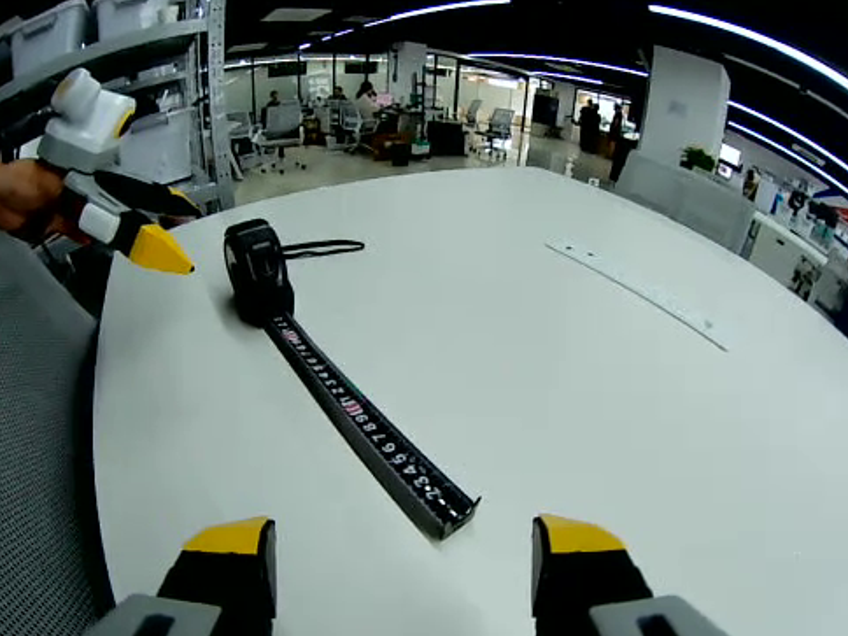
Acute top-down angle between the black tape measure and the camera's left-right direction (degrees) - 47°
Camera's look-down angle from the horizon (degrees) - 35°
